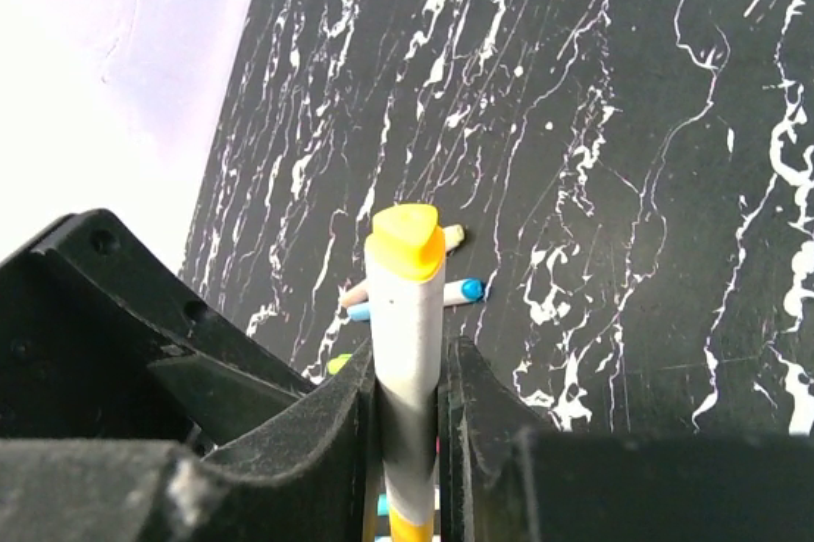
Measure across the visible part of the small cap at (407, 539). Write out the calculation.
Real size: about 1.1 cm
Edge pixels: (393, 539), (431, 539)
Size in pixels = 431 - 393 = 38 px
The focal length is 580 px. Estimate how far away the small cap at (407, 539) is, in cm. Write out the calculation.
Depth = focal length * real size / size in pixels = 580 * 1.1 / 38 = 16.8 cm
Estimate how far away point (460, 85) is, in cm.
38.1
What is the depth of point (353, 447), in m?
0.07
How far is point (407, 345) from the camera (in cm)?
10.5
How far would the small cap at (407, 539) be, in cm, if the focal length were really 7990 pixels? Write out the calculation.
Depth = focal length * real size / size in pixels = 7990 * 1.1 / 38 = 231.3 cm
